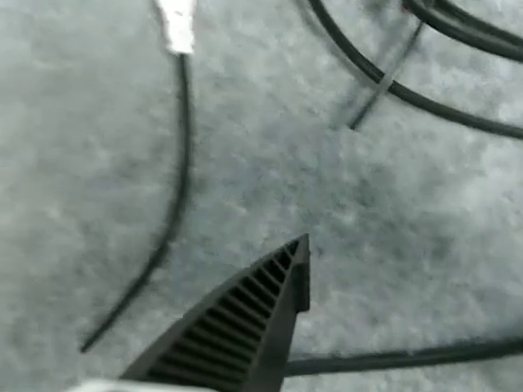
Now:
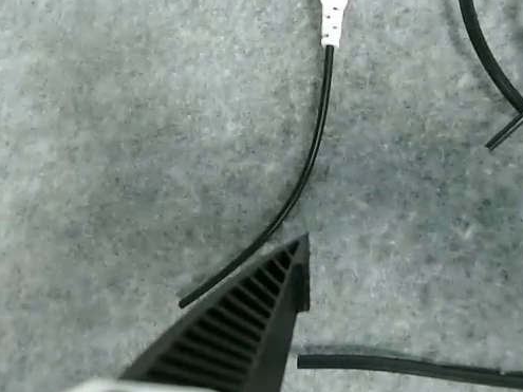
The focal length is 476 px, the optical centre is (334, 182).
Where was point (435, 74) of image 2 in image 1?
[294, 60]
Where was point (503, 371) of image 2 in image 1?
[411, 350]
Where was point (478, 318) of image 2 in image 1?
[377, 301]
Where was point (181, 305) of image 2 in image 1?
[83, 351]
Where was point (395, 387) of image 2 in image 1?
[311, 389]
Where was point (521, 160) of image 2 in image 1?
[391, 132]
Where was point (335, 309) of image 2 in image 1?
hidden
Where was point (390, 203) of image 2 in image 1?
[269, 202]
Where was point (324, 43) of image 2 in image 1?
[175, 51]
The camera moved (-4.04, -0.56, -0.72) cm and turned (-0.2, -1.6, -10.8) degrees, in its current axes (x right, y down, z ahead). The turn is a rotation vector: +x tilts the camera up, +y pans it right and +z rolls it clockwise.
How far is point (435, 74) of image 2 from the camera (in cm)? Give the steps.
Match in image 1: (294, 60)
Lens distortion: small
With the camera's turn undone = (294, 60) rotated by (0.2, 1.6, 10.8) degrees = (331, 54)
Parallax in x = 331 - 435 = -104 px
Pixels from centre = 331 - 334 = -3 px
Depth = (focal length · move right - pixels from centre · move ahead) / parallax = (476 · (-4.04) - (-3) · (-0.72)) / (-104) = (-1923.04 - 2.16) / (-104) = -1925.2 / (-104) = 18.5 cm
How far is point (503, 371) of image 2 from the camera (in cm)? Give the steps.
Match in image 1: (411, 350)
Lens distortion: small
With the camera's turn undone = (411, 350) rotated by (0.2, 1.6, 10.8) degrees = (392, 362)
Parallax in x = 392 - 503 = -111 px
Pixels from centre = 392 - 334 = 58 px
Depth = (focal length · move right - pixels from centre · move ahead) / parallax = (476 · (-4.04) - 58 · (-0.72)) / (-111) = (-1923.04 - (-41.76)) / (-111) = -1881.28 / (-111) = 16.9 cm
